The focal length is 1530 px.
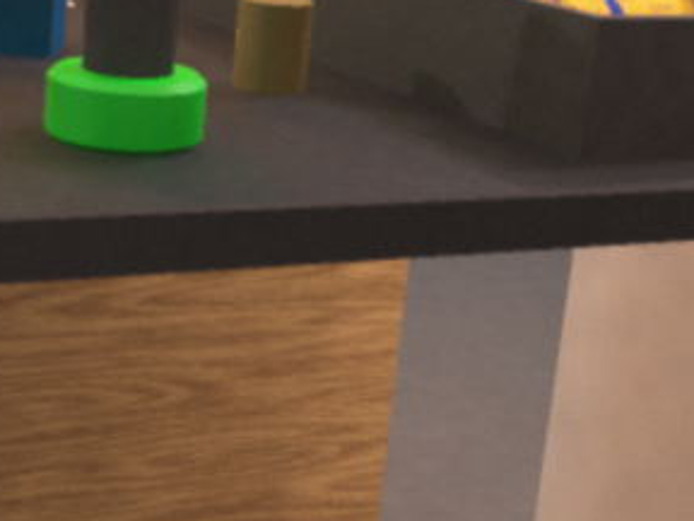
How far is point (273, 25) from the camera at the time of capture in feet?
2.91

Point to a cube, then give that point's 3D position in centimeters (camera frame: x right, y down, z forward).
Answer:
(10, 1), at (-20.8, -16.0, 92.4)

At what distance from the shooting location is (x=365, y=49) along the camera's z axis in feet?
3.20

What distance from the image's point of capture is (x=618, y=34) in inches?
31.85

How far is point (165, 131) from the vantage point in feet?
2.37

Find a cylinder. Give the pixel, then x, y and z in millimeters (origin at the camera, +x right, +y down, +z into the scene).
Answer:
[273,44], at (-43, -126, 890)

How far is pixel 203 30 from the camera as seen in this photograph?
110.6cm
